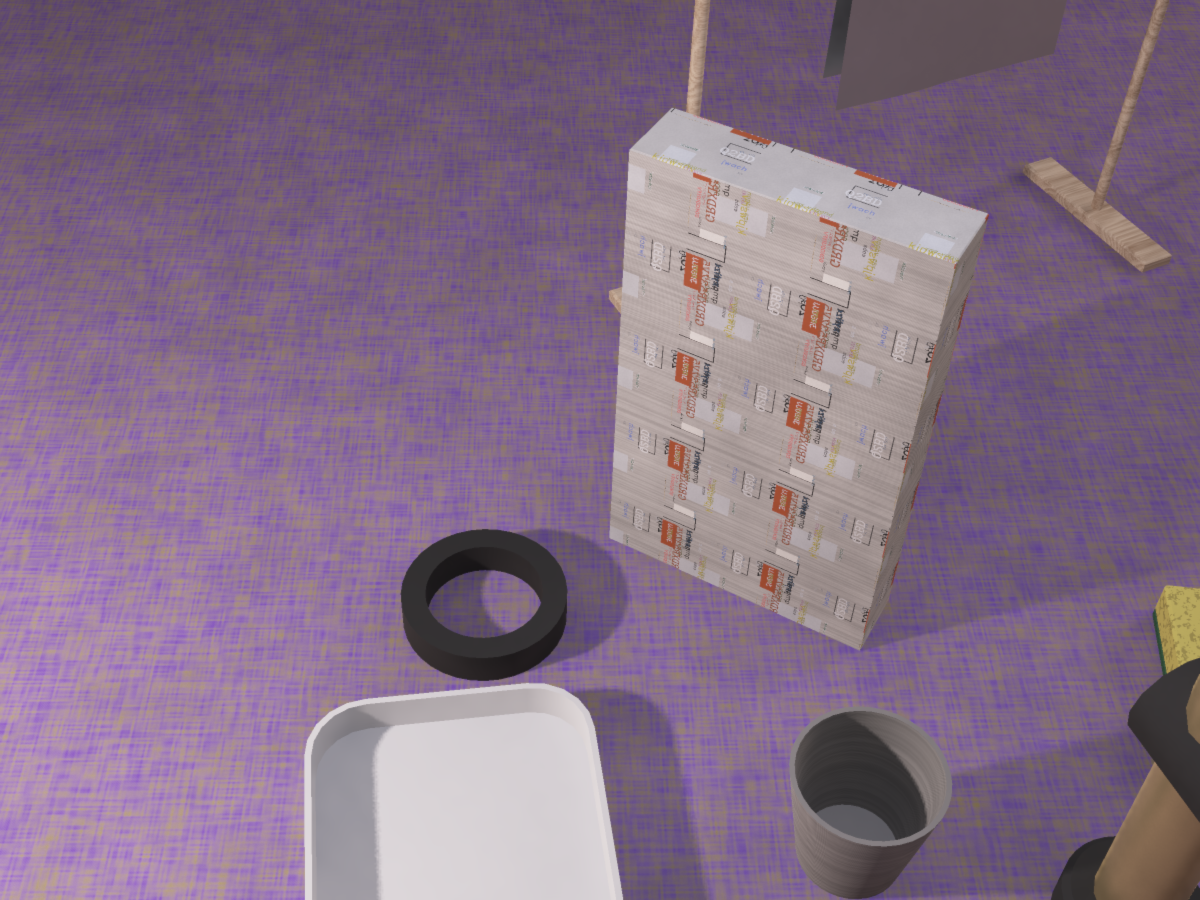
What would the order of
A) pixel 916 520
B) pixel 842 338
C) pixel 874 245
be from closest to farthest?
pixel 874 245 < pixel 842 338 < pixel 916 520

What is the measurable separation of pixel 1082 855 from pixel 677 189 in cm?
43.3

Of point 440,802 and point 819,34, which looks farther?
point 819,34

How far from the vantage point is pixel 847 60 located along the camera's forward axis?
1.050m

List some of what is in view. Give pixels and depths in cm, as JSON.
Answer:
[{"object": "box", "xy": [780, 367], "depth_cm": 86.1}]

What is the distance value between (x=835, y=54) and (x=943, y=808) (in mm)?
539

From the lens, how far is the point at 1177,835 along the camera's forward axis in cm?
74.4

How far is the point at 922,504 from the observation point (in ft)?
3.531

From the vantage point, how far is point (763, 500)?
3.080ft

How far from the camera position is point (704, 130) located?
2.732ft

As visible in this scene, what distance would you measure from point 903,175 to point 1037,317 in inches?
8.34

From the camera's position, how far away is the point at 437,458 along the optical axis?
1.094 metres

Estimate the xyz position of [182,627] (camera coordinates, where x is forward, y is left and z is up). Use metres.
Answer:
(0.979, 0.271, -0.115)

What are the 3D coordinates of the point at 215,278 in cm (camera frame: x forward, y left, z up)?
(123.1, 31.4, 14.0)

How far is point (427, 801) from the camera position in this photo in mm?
890

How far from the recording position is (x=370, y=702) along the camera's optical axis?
35.75 inches

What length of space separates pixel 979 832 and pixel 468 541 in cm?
37.1

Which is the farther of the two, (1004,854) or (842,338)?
(1004,854)
